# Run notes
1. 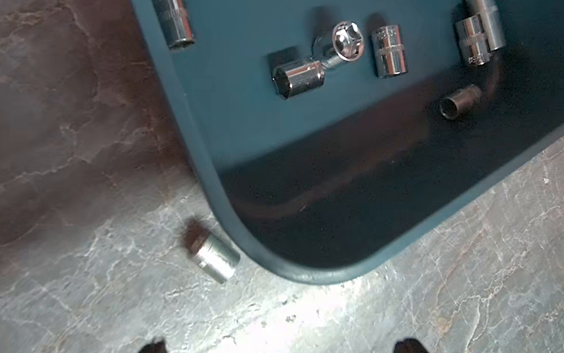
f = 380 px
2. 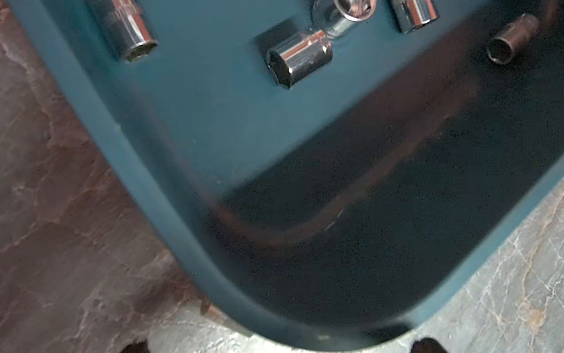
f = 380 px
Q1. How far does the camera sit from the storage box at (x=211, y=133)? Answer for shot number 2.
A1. 14.8cm.

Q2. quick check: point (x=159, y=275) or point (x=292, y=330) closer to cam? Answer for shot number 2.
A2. Pretty sure it's point (x=292, y=330).

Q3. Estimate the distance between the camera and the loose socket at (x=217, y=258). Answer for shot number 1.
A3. I'd estimate 17.4cm.

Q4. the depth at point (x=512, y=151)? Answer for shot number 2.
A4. Close to 13.7cm.

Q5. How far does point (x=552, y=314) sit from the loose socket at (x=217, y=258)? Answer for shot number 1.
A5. roughly 27.0cm

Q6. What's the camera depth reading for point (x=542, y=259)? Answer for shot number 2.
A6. The camera is 20.5cm from point (x=542, y=259).

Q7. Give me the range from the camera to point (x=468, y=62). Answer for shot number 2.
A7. The camera is 18.8cm from point (x=468, y=62).

